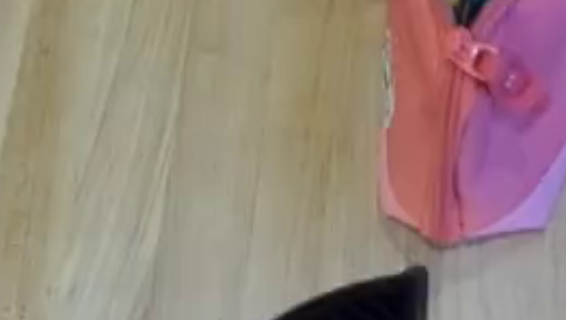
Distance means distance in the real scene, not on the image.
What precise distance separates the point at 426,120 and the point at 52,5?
0.800ft

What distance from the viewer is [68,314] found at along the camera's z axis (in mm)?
391

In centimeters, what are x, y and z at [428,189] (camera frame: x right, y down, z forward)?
(5.9, 1.2, 31.9)

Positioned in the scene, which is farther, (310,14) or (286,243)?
(310,14)

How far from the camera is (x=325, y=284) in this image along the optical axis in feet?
1.178

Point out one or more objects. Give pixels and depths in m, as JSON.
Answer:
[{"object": "bag", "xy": [497, 89], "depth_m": 0.285}]

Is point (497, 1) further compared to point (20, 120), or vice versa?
point (20, 120)

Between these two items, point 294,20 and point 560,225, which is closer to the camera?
point 560,225

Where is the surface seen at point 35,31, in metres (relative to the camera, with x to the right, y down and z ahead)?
(-0.128, -0.066, 0.459)

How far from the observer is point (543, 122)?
313 millimetres

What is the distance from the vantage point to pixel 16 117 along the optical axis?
442mm

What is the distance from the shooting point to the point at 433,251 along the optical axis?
0.350m

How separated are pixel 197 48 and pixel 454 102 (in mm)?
180

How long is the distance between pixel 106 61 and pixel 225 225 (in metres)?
0.115

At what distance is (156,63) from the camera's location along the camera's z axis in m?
0.431

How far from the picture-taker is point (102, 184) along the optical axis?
0.412 meters

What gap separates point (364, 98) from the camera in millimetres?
389

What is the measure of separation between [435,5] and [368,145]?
0.102 metres
